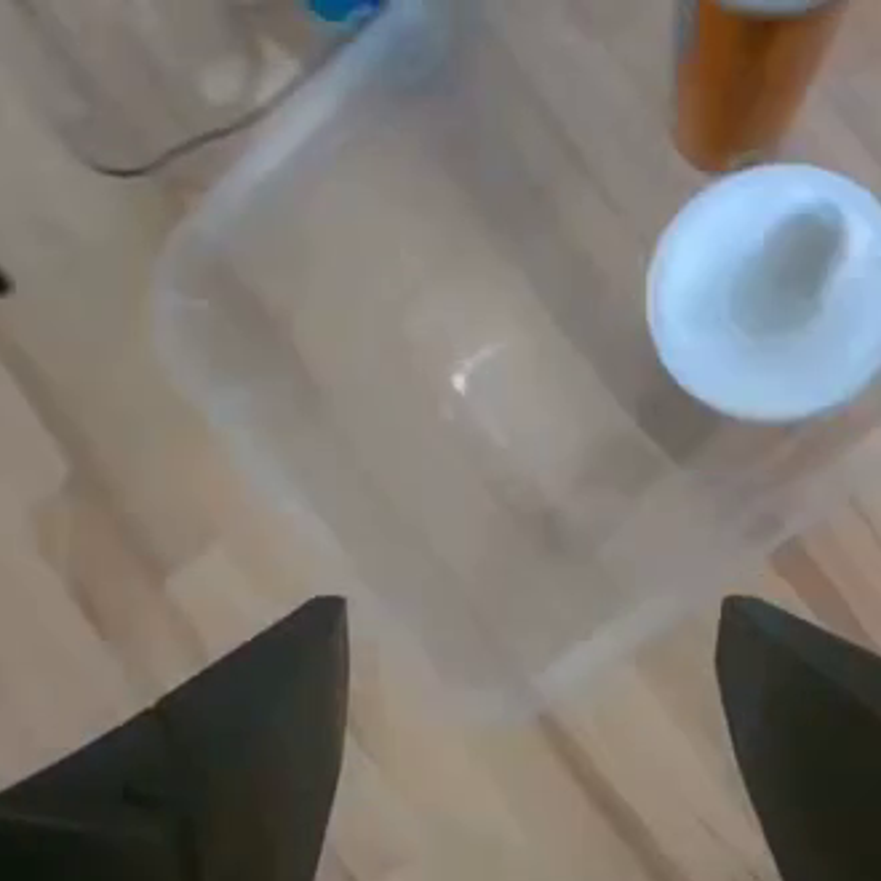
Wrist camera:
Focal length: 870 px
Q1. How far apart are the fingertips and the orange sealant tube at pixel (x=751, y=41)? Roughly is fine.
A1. 7 inches

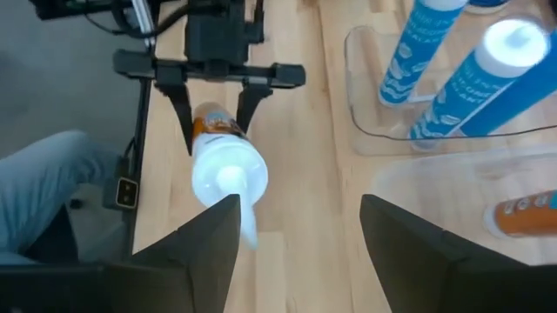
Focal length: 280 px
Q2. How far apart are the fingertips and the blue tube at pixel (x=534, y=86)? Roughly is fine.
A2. 13 inches

